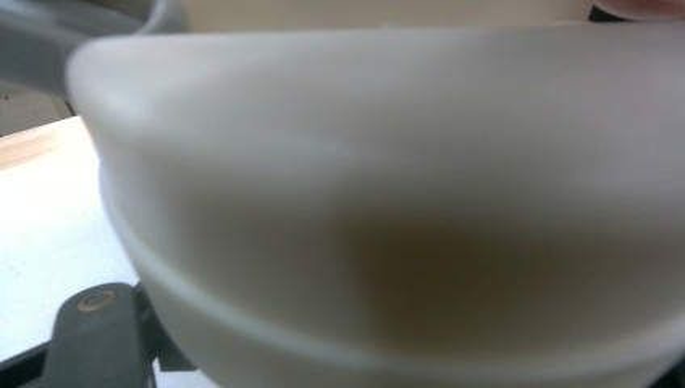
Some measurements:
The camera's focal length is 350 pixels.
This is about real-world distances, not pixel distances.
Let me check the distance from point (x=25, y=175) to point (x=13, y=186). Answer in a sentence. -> My estimate is 1.1 centimetres.
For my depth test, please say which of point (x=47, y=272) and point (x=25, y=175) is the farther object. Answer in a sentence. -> It's point (x=25, y=175).
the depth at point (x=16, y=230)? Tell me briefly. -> Estimated at 17.1 centimetres.
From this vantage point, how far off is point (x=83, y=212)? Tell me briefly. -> Close to 18.2 centimetres.
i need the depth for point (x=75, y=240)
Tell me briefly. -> Maybe 16.7 centimetres.
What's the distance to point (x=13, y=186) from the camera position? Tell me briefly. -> Estimated at 19.8 centimetres.
